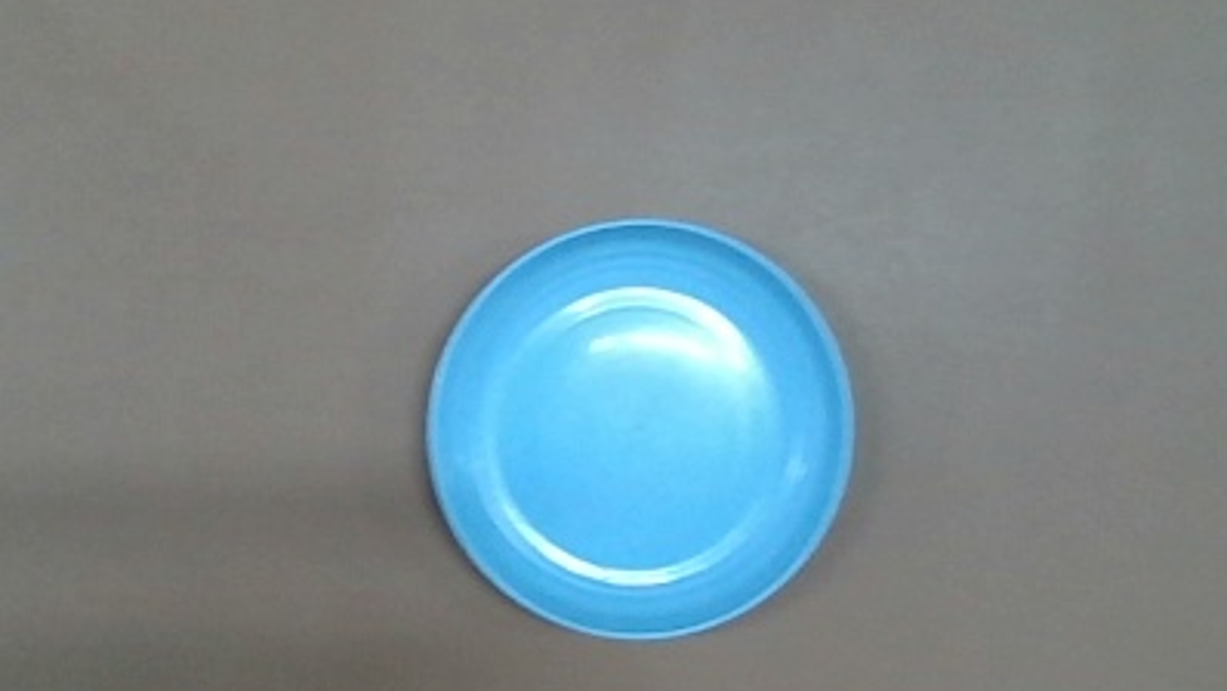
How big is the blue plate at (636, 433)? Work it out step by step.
True span ≈ 20.0 cm
Opposite edges: (426, 428), (855, 428)
Apparent span = 855 − 426 = 429 px
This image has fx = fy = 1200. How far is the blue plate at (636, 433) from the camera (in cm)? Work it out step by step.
Distance from the camera = focal length × true span ÷ apparent span = 1200 × 20.0 ÷ 429 = 55.9 cm
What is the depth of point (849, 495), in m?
0.581
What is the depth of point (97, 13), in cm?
56.1
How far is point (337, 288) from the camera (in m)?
0.575
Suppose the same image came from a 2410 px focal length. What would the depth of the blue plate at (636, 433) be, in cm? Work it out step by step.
Distance from the camera = focal length × true span ÷ apparent span = 2410 × 20.0 ÷ 429 = 112.4 cm
